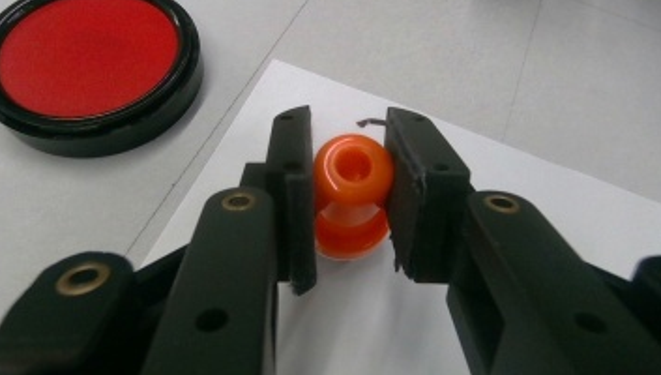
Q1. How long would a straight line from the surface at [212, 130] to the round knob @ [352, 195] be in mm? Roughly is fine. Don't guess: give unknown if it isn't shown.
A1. about 64 millimeters

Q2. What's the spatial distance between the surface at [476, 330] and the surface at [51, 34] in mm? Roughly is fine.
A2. about 151 millimeters

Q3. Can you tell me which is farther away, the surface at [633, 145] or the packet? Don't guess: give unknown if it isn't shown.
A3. unknown

